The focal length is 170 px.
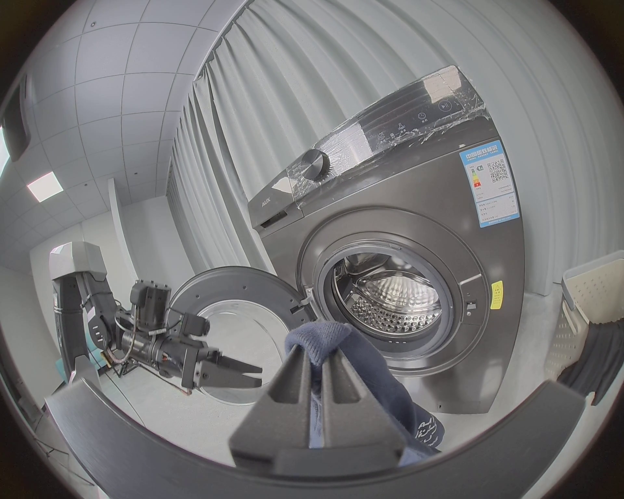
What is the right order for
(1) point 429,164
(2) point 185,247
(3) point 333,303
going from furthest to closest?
(2) point 185,247 > (3) point 333,303 > (1) point 429,164

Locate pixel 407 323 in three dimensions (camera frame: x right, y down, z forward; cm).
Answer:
(30.5, 24.2, 47.7)

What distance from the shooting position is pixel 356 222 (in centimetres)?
31.5

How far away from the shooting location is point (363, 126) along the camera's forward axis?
0.758 ft

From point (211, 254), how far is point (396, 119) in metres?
2.196

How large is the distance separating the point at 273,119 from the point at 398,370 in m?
1.376

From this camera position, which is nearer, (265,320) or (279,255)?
(265,320)

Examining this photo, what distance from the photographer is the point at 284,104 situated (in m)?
0.818

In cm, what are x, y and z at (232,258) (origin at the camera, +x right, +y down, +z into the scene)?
(-76.0, 8.8, 150.7)

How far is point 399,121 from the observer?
19.4cm

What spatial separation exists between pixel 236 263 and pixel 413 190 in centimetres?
154.9

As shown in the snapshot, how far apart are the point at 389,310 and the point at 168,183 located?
15.100 ft

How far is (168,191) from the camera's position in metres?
3.166

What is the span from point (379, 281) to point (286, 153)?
889 millimetres

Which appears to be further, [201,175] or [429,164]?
[201,175]

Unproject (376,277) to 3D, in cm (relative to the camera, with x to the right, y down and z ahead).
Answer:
(26.1, 11.8, 66.1)

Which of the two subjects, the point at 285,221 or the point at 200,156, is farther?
the point at 200,156

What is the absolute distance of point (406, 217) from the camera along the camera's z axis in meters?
0.252

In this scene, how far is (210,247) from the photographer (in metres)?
1.830

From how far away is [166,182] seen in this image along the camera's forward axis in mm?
2869

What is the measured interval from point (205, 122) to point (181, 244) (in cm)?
302.7

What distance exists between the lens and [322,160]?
0.281m

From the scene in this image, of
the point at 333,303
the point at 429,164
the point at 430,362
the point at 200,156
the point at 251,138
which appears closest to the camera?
the point at 429,164
